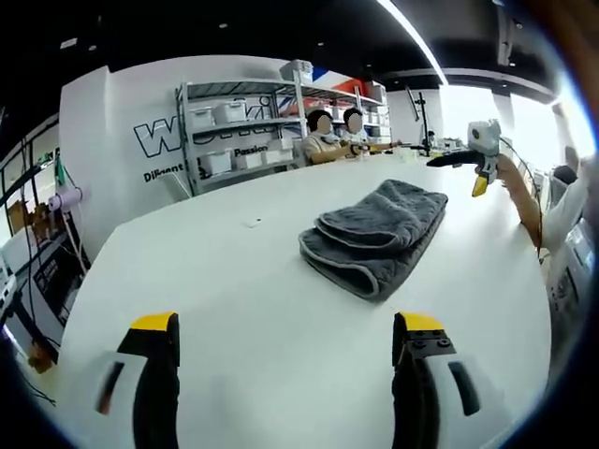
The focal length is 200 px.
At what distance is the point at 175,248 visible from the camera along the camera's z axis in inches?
14.98

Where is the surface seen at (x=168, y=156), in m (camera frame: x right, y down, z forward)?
(-1.585, -0.856, 1.976)

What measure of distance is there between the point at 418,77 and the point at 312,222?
226.66 inches

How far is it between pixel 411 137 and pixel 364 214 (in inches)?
209.05

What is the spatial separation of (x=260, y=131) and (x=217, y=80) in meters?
1.214

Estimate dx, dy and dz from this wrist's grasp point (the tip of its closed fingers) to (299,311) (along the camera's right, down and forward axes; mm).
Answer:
(6, 42, 74)

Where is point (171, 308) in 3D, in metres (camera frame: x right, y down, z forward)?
(-0.166, 0.111, 0.211)

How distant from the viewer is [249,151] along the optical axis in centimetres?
277.8

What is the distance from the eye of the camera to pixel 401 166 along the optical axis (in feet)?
3.307

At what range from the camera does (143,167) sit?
5.822 feet

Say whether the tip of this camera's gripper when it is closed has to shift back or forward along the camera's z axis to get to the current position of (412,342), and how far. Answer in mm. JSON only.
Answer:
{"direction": "back", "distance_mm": 58}

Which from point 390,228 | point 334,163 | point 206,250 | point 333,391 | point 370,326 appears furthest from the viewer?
point 334,163

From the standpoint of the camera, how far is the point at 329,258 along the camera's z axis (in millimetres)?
246

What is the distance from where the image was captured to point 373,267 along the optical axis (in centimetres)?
19.7

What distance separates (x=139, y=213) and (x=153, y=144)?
2.814 ft

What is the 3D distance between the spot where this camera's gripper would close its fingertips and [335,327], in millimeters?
79

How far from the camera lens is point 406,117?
404.5 centimetres

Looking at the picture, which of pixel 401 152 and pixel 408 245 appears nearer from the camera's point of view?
pixel 408 245

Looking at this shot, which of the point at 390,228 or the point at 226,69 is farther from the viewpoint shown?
the point at 226,69

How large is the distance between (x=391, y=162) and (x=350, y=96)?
9.214ft

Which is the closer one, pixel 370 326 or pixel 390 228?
pixel 370 326

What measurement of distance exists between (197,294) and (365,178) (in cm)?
74.2

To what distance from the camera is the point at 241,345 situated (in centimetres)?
16.1

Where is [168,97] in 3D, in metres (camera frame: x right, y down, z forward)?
(-1.621, -1.635, 1.738)

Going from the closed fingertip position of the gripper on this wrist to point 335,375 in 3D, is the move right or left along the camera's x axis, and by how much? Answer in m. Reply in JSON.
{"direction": "right", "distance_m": 0.035}

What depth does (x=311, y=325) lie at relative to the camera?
0.179m

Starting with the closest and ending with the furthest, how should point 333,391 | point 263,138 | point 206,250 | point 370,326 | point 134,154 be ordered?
point 333,391 < point 370,326 < point 206,250 < point 134,154 < point 263,138
